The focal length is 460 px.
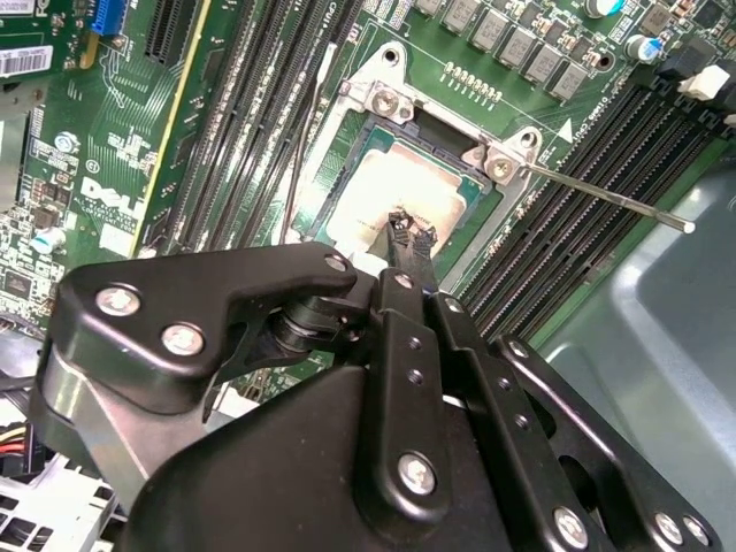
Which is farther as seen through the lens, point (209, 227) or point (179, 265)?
point (209, 227)

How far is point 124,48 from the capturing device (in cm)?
15.3

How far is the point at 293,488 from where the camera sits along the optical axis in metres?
0.061

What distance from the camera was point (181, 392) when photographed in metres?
0.068

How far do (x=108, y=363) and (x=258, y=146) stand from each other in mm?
115

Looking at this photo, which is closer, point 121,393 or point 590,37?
point 121,393

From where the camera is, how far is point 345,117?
6.28 inches

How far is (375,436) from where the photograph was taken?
69mm

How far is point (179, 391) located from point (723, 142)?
0.618 feet

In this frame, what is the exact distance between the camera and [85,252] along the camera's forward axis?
0.193 m

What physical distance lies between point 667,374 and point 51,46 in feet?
0.691

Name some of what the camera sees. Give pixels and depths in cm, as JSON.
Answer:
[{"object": "thin locking lever", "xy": [611, 196], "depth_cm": 11.8}]

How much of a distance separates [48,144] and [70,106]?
19 mm

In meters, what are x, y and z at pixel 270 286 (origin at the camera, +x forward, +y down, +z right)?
(0.094, 0.003, -0.020)

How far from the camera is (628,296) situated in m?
0.177

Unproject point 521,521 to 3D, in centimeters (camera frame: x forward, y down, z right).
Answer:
(6.9, 3.8, 2.4)

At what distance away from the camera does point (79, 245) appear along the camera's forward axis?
0.192 meters

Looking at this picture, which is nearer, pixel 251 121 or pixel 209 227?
pixel 251 121
